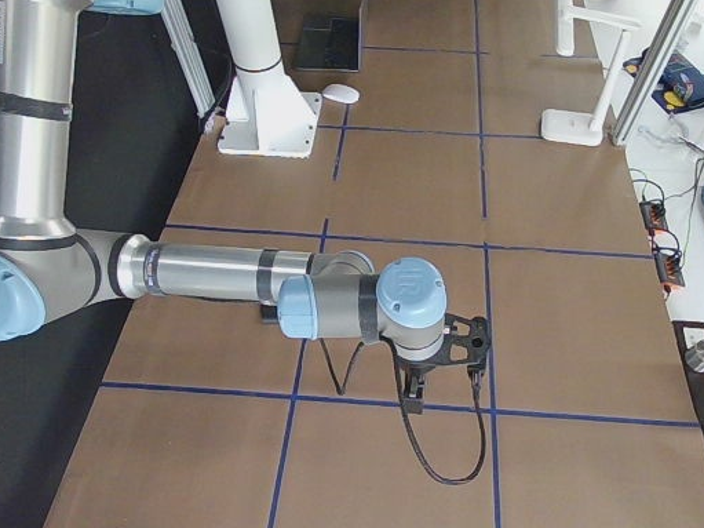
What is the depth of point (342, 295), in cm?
57.7
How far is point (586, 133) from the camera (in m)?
1.438
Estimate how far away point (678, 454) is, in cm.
96.0
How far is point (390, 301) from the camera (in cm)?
54.8
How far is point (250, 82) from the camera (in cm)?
131.0
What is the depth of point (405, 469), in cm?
95.0
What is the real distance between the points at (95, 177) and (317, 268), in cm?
70.4
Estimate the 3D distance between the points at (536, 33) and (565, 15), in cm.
61.6
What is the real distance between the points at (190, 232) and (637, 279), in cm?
107.7
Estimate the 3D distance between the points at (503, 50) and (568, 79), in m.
0.241
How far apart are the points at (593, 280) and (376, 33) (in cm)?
113.5
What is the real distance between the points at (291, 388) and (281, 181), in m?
0.577
